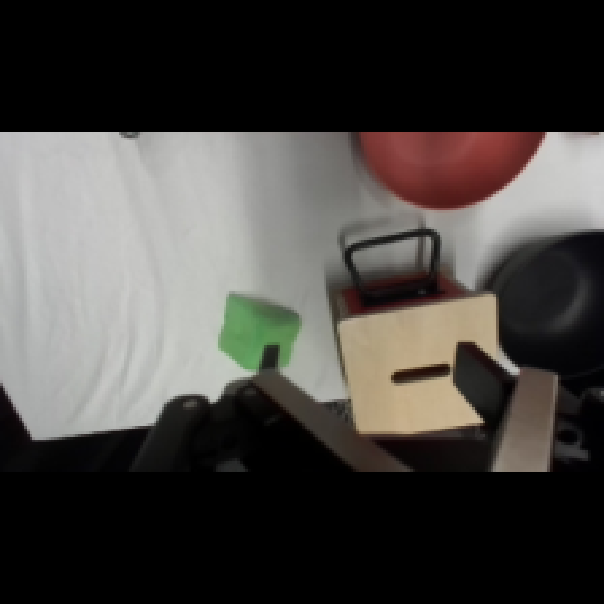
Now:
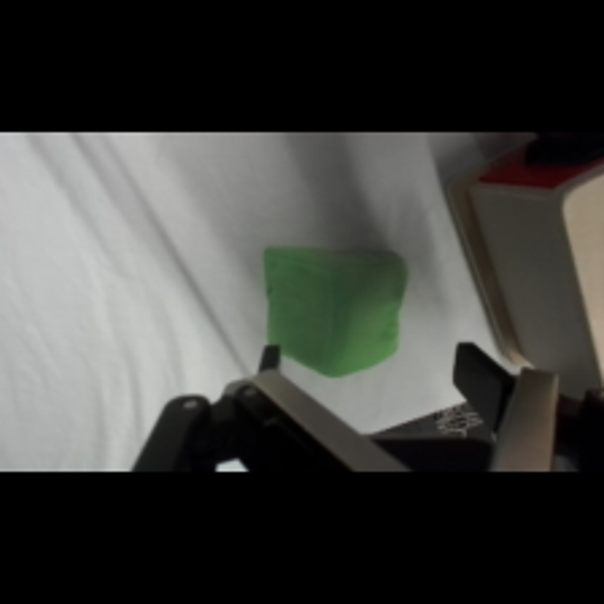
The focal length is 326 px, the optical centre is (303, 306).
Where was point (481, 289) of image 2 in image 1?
[338, 343]
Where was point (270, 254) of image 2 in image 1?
[231, 298]
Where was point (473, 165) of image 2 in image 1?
[342, 283]
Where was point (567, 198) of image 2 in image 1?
[341, 322]
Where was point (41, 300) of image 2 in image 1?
[90, 287]
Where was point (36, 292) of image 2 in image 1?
[89, 282]
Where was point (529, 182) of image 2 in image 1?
[348, 305]
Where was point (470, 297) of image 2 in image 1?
[332, 346]
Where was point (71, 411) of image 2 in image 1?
[83, 355]
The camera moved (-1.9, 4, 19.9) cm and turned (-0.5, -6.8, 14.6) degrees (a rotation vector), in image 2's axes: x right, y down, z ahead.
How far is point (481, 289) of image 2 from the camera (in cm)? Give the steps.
Same point in image 1: (338, 343)
Lens distortion: small
Without the rotation = (338, 343) rotated by (0.5, 6.8, -14.6) degrees = (385, 326)
Shift in x = 385 - 481 = -96 px
Pixels from centre = 385 - 303 = 82 px
Depth = (focal length * move right - pixels from centre * move ahead) / shift = (326 * (-1.9) - 82 * 19.9) / (-96) = (-619.4 - 1631.8) / (-96) = -2251.2 / (-96) = 23.4 cm
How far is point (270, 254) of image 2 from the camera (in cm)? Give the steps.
Same point in image 1: (231, 298)
Lens distortion: small
Without the rotation = (231, 298) rotated by (0.5, 6.8, -14.6) degrees = (270, 309)
Shift in y = 309 - 254 = 55 px
Pixels from centre = 309 - 306 = 3 px
Depth = (focal length * move down - pixels from centre * move ahead) / shift = (326 * 4 - 3 * 19.9) / 55 = (1304 - 59.7) / 55 = 1244.3 / 55 = 22.6 cm
